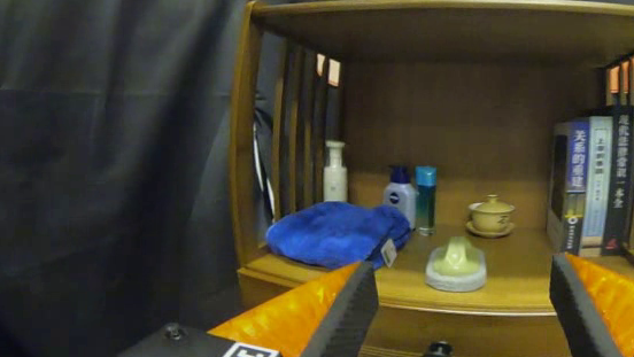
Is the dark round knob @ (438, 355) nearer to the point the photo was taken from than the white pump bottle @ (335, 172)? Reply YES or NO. YES.
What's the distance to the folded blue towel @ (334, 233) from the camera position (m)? 0.553 meters.
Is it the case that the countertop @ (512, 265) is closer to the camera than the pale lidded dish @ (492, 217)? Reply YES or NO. YES.
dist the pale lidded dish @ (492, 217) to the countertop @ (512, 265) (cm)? 14.4 centimeters.
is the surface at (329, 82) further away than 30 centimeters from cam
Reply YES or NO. YES.
